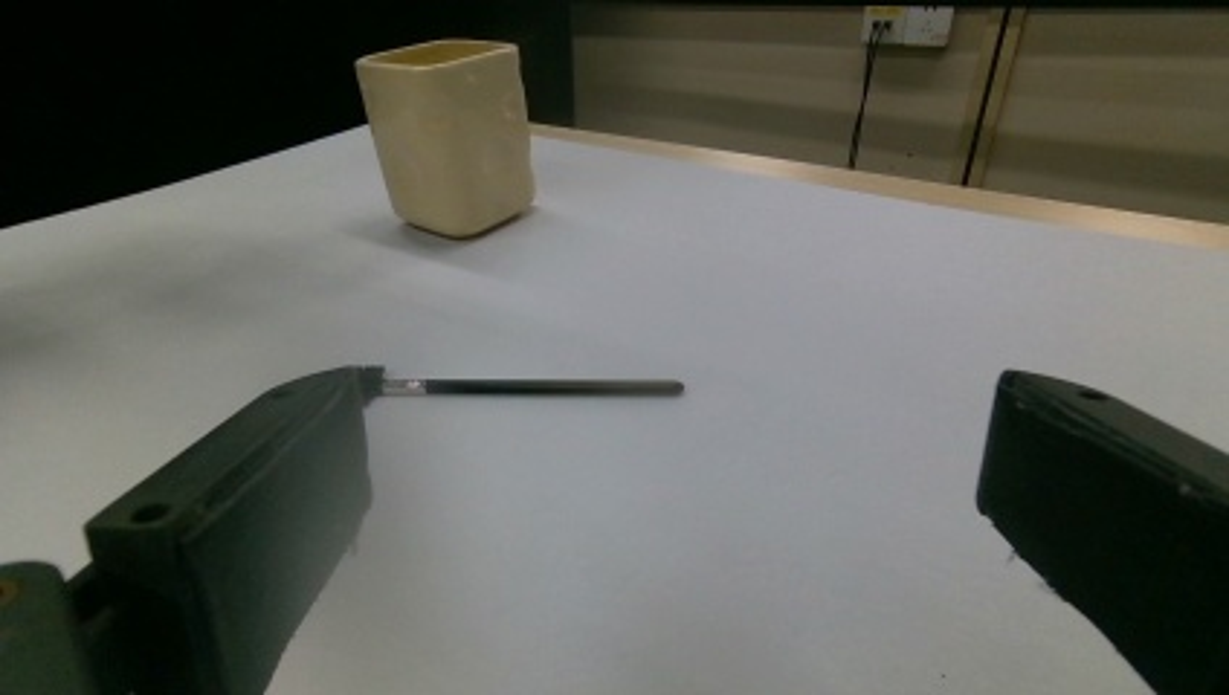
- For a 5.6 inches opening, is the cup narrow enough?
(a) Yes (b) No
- a
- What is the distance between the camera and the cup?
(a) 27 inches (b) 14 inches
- b
